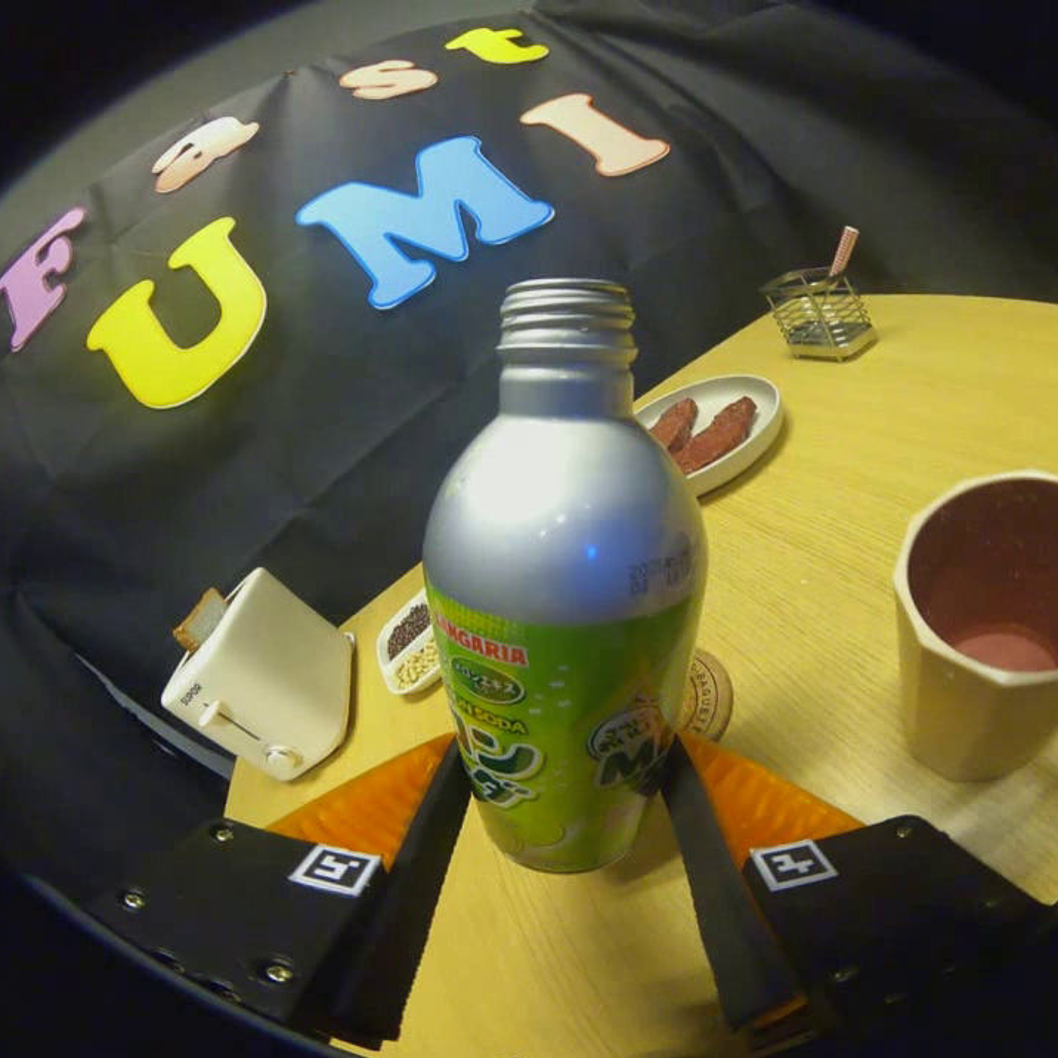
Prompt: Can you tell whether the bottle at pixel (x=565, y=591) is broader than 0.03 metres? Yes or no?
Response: Yes

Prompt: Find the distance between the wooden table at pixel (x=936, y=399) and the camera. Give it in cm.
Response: Its depth is about 29.5 centimetres.

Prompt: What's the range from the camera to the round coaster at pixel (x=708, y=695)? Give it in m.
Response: Approximately 0.226 metres.

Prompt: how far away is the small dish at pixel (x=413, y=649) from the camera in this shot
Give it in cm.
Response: It's 41.4 centimetres away.

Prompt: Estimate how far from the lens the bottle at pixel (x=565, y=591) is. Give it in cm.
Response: It's roughly 8.3 centimetres from the lens.

